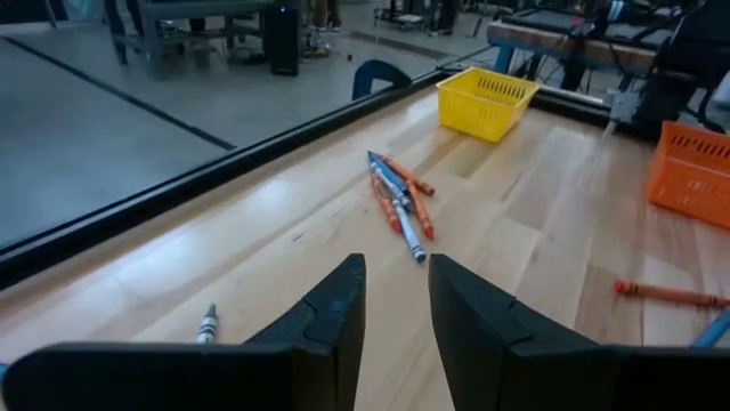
Query: So in this shot, is the red-orange crayon located at (632, 289) right or left of the blue crayon located at (391, 176)?
Result: right
Query: In this photo, which way must the blue crayon located at (391, 176) travel vertically to reach the red-orange crayon located at (632, 289): up or down?
Result: down
